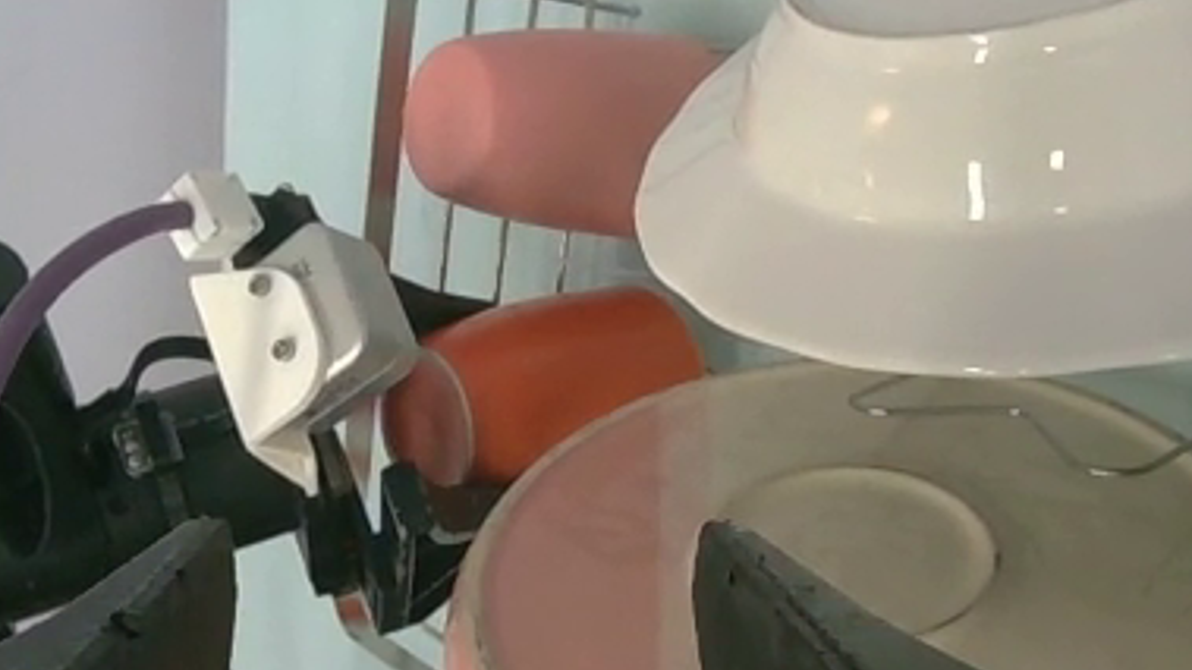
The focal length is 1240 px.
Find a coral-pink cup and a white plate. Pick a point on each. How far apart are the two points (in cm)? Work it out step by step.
Coral-pink cup: pixel (555, 111), depth: about 40.9 cm
White plate: pixel (1058, 80), depth: about 21.2 cm
Offset across the image: about 8.5 cm
Depth offset = 40.9 - 21.2 = 19.7 cm
Straight-line distance = sqrt(offset across the image^2 + depth offset^2) = sqrt(8.5^2 + 19.7^2) = 21.5 cm
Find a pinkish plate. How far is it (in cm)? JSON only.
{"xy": [882, 533], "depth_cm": 30.2}
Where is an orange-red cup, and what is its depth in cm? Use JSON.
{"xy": [555, 379], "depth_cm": 38.0}
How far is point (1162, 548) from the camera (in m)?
0.278
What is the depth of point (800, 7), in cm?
25.8
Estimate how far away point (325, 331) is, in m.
0.314
